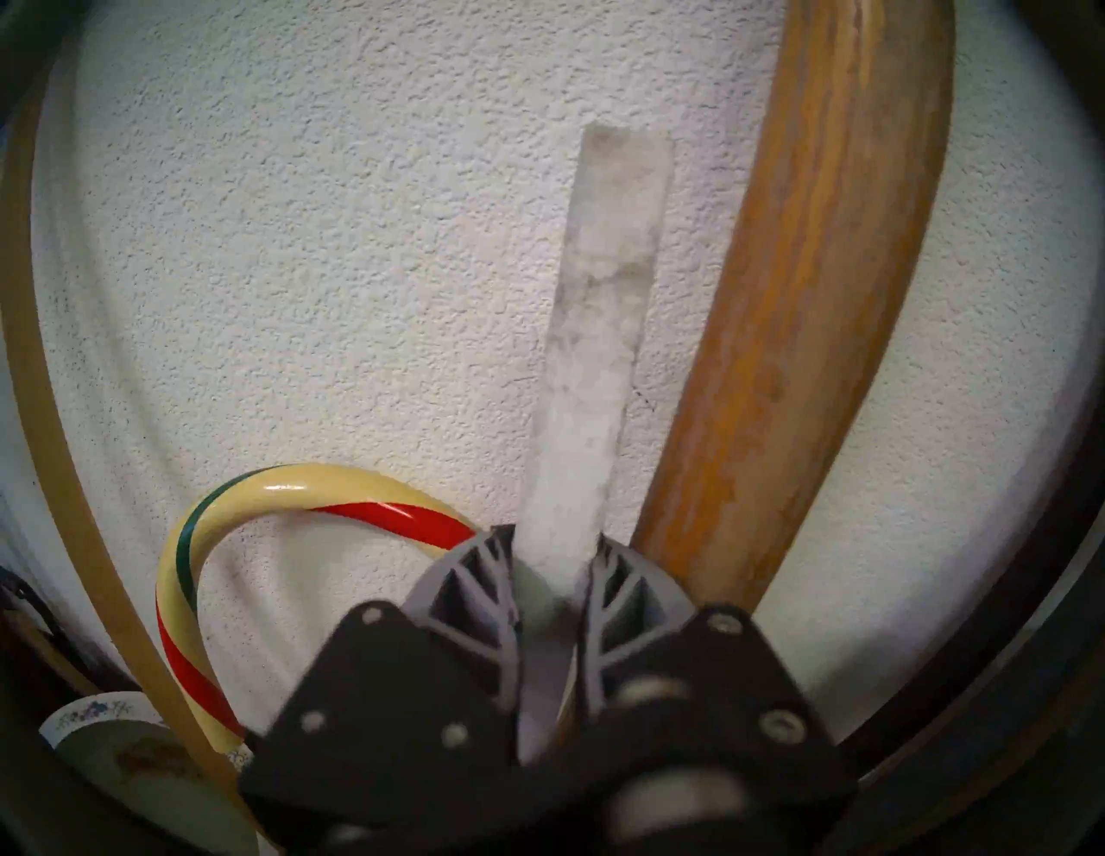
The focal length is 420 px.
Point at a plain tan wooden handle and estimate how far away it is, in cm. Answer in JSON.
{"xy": [853, 138], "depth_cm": 5.5}
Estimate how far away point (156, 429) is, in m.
0.195
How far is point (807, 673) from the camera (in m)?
0.226
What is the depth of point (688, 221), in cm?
13.3
